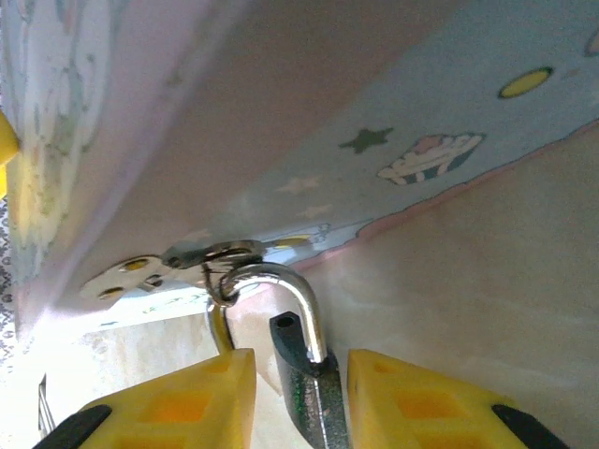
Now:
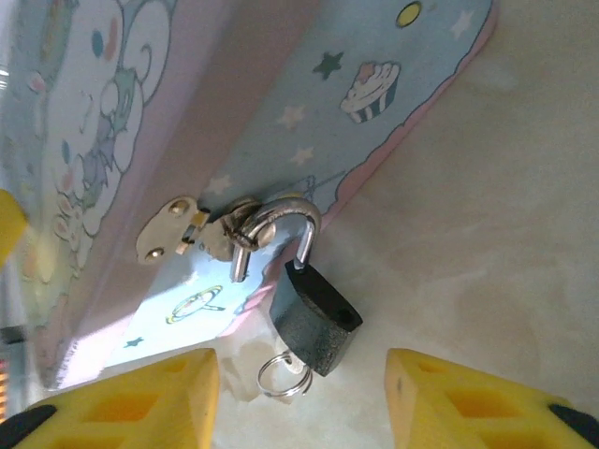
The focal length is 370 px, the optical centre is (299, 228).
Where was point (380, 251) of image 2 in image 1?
[433, 291]
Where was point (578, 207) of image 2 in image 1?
out of view
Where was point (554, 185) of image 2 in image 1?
out of view
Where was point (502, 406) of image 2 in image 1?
on the gripper
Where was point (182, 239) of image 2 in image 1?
moved
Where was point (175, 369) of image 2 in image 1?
on the gripper
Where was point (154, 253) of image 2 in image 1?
moved
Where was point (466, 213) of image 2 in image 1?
[579, 300]
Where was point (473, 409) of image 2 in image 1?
on the gripper
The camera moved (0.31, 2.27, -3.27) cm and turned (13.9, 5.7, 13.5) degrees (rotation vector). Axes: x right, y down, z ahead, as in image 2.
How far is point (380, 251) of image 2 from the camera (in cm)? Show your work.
In image 1: (433, 291)
Lens distortion: small
Corrected for the turn = (433, 291) rotated by (-13.9, -5.7, -13.5) degrees = (422, 354)
Disparity in y = 354 - 251 = 103 px
Pixels from centre = 354 - 228 = 126 px
Depth = (focal length * move down - pixels from centre * move ahead) / disparity = (370 * 2.27 - 126 * (-3.27)) / 103 = (839.9 - (-412.02)) / 103 = 1251.92 / 103 = 12.2 cm
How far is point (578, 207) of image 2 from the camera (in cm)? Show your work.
In image 1: out of view, so can't triangulate
Depth: about 8.6 cm
